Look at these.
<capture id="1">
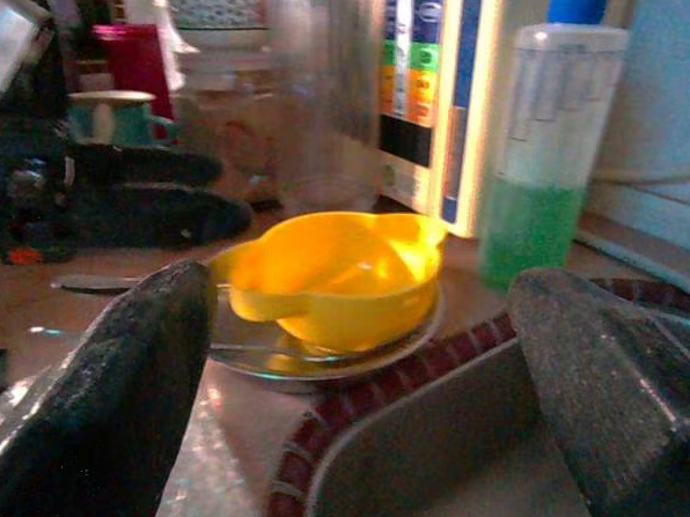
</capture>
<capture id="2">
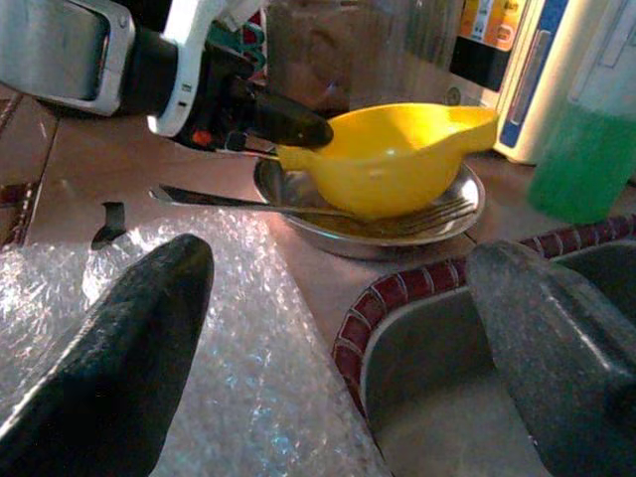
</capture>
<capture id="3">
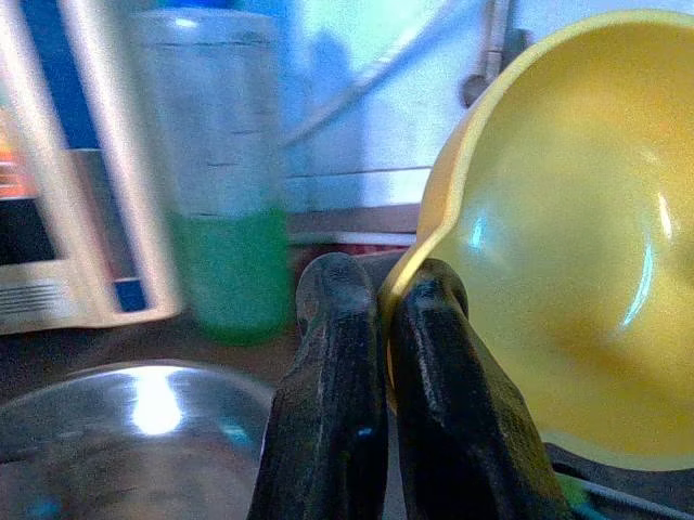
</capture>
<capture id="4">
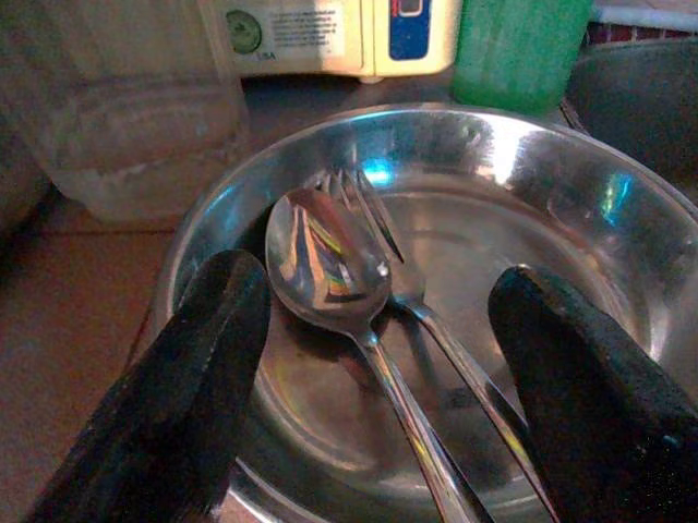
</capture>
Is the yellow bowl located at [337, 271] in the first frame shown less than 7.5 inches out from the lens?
No.
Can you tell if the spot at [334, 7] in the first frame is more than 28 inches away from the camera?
No.
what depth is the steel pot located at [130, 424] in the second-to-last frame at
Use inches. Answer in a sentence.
Looking through the camera, the steel pot located at [130, 424] in the second-to-last frame is about 7.4 inches away.
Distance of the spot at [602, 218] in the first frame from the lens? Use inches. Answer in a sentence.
Along the camera's viewing axis, the spot at [602, 218] in the first frame is 17.8 inches out.
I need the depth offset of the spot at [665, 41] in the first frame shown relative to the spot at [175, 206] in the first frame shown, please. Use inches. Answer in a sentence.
Relative to the spot at [175, 206] in the first frame shown, the spot at [665, 41] in the first frame shown is further back by 5.8 inches.
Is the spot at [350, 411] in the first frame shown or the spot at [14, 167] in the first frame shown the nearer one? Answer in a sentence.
Of the spot at [350, 411] in the first frame shown and the spot at [14, 167] in the first frame shown, the shallower in depth is the spot at [14, 167] in the first frame shown.
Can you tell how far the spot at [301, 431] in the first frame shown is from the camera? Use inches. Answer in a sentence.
The depth of the spot at [301, 431] in the first frame shown is 9.1 inches.
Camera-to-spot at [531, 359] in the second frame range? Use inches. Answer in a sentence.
Looking through the camera, the spot at [531, 359] in the second frame is about 2.9 inches away.
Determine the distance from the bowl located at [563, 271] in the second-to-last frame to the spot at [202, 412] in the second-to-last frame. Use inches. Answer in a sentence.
The Euclidean distance from the bowl located at [563, 271] in the second-to-last frame to the spot at [202, 412] in the second-to-last frame measures 6.2 inches.
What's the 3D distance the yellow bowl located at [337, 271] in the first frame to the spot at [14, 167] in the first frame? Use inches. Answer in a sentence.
The distance from the yellow bowl located at [337, 271] in the first frame to the spot at [14, 167] in the first frame is 7.8 inches.
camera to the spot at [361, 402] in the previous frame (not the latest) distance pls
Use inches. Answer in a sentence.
In camera coordinates, the spot at [361, 402] in the previous frame (not the latest) has a depth of 2.4 inches.
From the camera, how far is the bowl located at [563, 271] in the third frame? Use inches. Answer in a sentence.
From where the picture was taken, the bowl located at [563, 271] in the third frame is about 6.1 inches away.
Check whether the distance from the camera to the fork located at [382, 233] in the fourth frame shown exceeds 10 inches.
No.
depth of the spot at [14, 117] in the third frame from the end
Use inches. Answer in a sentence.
The spot at [14, 117] in the third frame from the end lies at roughly 16.3 inches from the camera.
